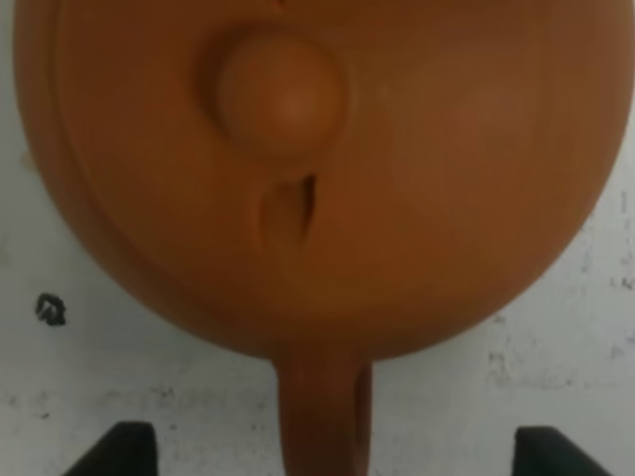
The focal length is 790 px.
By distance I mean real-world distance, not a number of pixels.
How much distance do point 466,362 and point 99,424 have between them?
0.087 metres

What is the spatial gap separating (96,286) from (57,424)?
0.124 feet

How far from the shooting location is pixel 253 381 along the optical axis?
0.179 metres

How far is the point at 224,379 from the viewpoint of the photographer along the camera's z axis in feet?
0.589

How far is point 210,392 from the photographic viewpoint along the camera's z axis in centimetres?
18.1

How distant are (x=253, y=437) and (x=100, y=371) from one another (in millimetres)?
39

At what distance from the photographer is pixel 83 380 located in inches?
7.29

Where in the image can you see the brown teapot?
[456, 139]

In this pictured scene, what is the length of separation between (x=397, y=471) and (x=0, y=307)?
0.099 meters

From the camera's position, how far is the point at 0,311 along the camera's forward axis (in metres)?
0.183

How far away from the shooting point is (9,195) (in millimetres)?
174

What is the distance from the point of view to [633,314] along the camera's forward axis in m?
0.162

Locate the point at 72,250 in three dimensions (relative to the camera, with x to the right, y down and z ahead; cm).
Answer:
(-5.5, 0.3, 17.6)

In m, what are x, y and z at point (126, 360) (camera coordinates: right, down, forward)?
(-0.044, 0.028, 0.182)

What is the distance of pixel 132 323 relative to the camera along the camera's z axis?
18.0 cm
